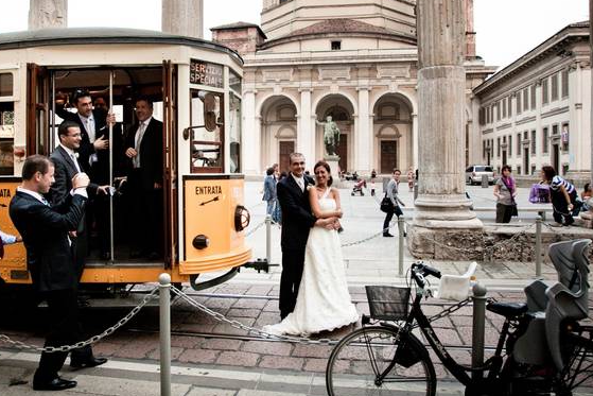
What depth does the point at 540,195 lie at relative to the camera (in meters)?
20.2

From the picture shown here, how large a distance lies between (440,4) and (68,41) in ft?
25.9

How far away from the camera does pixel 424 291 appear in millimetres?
3529

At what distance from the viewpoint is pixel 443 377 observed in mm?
4539

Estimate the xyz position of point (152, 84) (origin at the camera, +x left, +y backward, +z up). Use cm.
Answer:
(205, -671, 162)

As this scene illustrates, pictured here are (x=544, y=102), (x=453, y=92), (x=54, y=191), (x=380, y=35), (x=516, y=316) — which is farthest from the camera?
(x=380, y=35)

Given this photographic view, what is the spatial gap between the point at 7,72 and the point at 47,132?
0.84 meters

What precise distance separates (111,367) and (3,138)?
3069mm

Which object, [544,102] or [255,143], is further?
[255,143]

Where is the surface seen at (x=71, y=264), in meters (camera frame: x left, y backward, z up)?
(1.92, -4.08, -0.56)

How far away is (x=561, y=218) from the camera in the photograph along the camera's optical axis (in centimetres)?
1108

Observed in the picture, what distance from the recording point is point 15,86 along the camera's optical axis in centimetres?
553

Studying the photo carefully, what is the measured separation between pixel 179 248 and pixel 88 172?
1.52m

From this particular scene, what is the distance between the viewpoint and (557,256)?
10.7 ft

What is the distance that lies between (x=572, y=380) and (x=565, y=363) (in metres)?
0.18

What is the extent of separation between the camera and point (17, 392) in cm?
407

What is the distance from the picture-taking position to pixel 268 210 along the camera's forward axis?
1285 centimetres

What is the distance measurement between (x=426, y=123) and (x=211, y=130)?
6.15 metres

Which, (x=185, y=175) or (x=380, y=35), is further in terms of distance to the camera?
(x=380, y=35)

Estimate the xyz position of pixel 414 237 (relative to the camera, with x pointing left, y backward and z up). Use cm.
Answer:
(-243, -1032, -79)

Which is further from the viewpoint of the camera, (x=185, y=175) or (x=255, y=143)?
(x=255, y=143)

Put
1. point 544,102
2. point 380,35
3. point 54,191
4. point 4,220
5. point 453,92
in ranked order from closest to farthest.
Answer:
point 54,191 → point 4,220 → point 453,92 → point 544,102 → point 380,35

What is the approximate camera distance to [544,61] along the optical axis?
3911 centimetres
